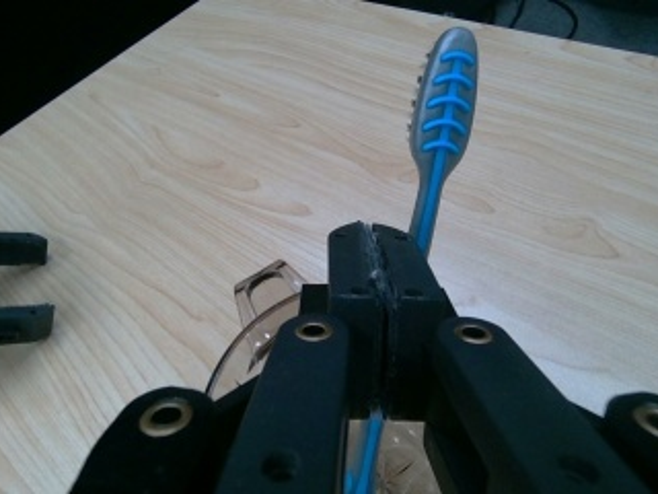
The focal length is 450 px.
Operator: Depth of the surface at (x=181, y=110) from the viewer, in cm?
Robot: 39.6 cm
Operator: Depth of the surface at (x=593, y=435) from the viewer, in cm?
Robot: 5.3 cm
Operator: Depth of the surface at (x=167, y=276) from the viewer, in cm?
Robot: 28.5 cm
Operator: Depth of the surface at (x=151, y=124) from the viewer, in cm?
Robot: 39.3 cm
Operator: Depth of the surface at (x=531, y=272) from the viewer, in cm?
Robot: 23.3 cm
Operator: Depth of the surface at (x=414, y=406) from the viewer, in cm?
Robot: 8.1 cm
